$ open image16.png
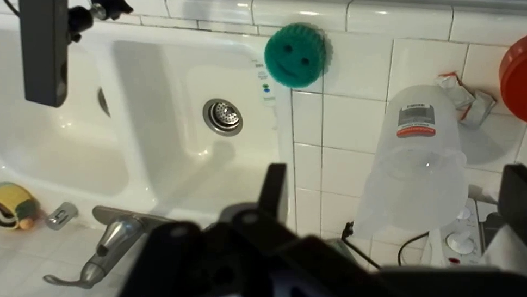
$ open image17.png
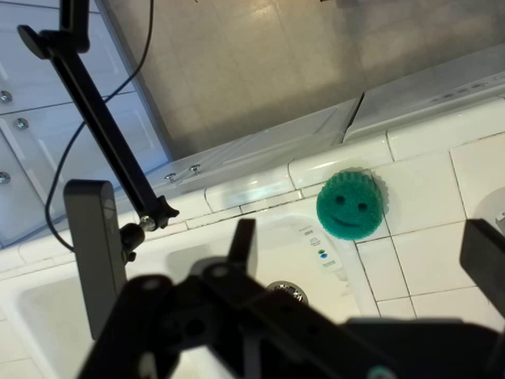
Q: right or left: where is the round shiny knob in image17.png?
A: left
